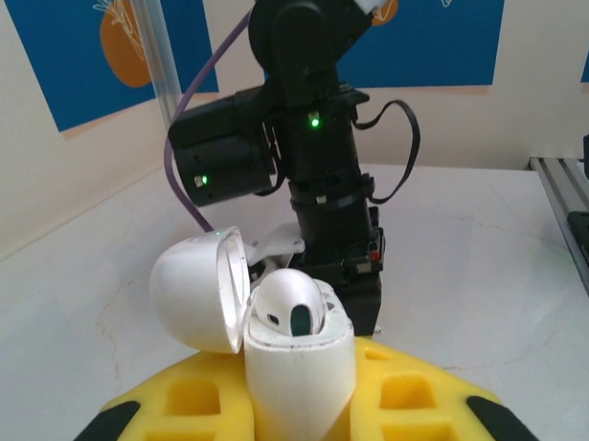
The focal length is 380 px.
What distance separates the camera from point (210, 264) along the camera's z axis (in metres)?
0.064

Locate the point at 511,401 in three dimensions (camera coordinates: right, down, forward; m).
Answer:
(0.159, 0.132, 0.272)

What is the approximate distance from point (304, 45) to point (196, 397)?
191mm

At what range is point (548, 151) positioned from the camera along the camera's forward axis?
2.098ft

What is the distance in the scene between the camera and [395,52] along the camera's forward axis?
2.117ft

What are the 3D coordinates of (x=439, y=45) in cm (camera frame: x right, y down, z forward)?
(24.0, -29.1, 61.6)

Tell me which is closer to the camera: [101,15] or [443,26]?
[443,26]

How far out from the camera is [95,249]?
0.527 metres

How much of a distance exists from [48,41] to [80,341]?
1.618 feet

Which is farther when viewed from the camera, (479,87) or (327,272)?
(479,87)

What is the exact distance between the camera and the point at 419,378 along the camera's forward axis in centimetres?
6.9

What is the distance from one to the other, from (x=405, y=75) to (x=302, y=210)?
0.490 meters

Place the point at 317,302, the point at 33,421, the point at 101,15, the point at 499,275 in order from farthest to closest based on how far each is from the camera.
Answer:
1. the point at 101,15
2. the point at 499,275
3. the point at 33,421
4. the point at 317,302

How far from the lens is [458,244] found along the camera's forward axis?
0.447 metres

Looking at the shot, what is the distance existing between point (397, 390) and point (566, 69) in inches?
27.47

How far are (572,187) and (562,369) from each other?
362mm

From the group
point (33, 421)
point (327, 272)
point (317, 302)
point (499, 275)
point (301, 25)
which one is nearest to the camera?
point (317, 302)

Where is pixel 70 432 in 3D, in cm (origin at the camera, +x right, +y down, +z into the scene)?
(-17.1, 16.2, 28.7)

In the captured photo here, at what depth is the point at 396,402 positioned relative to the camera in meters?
0.070

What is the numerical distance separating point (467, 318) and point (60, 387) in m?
0.367

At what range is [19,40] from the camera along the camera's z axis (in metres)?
0.552

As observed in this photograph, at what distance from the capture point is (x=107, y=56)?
694 millimetres
